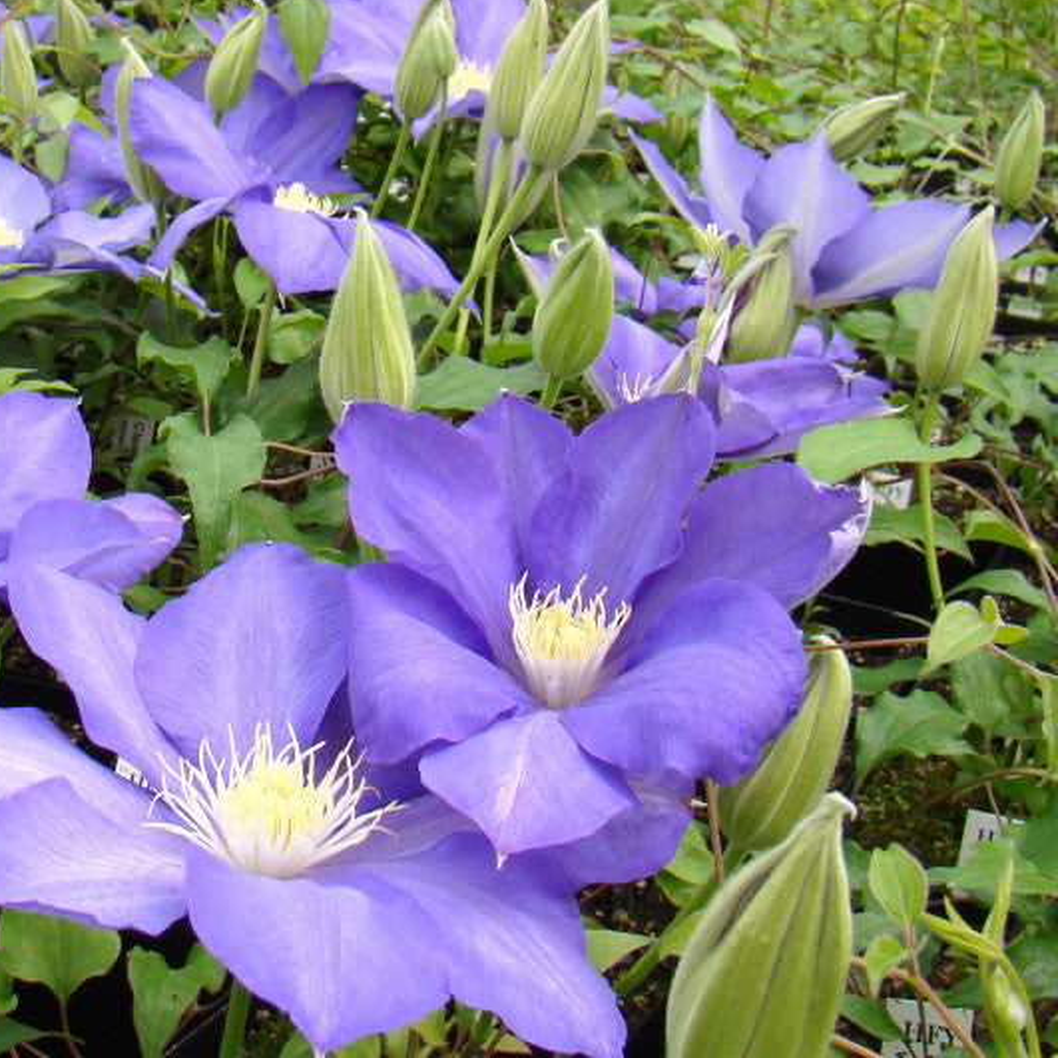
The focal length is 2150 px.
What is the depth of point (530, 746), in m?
0.431
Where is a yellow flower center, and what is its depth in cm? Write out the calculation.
Pixel: (269, 805)
Endpoints: (158, 799), (395, 807)
Apparent size = sqrt((395 - 158)**2 + (807 - 799)**2) = 237 px
Actual size ~ 5.0 cm
Distance from the camera = focal length * actual size / apparent size = 2150 * 5.0 / 237 = 45.4 cm
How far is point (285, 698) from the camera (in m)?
0.470
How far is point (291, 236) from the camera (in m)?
0.643
